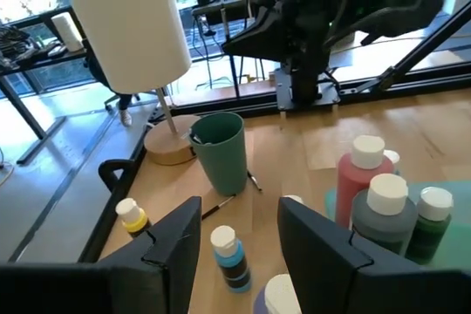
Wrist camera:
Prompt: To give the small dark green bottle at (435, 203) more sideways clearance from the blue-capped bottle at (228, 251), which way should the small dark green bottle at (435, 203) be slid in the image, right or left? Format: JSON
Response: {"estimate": "right"}

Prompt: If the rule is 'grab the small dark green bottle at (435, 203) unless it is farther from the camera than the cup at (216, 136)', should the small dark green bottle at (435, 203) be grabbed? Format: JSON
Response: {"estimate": "yes"}

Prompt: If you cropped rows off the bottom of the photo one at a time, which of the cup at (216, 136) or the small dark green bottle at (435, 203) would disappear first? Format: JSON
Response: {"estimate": "the small dark green bottle"}

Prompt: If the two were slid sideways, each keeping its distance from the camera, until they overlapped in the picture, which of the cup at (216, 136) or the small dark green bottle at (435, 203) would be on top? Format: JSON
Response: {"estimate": "the small dark green bottle"}

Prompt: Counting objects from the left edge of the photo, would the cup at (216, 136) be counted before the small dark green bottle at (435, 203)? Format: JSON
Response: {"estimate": "yes"}

